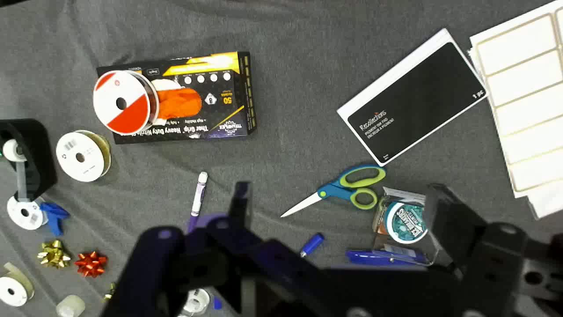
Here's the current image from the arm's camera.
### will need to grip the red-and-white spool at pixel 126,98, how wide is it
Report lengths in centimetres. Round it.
10cm

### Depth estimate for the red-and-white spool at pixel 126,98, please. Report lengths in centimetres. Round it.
50cm

